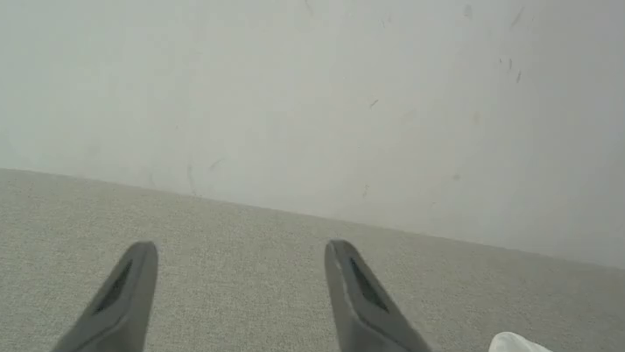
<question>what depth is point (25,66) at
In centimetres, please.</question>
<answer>About 52.8 centimetres.</answer>
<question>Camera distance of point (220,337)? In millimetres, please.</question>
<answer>About 270 millimetres.</answer>
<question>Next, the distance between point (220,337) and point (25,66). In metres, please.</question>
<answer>About 0.479 metres.</answer>
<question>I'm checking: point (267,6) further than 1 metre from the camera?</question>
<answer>No.</answer>
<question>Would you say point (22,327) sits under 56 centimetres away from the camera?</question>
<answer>Yes.</answer>
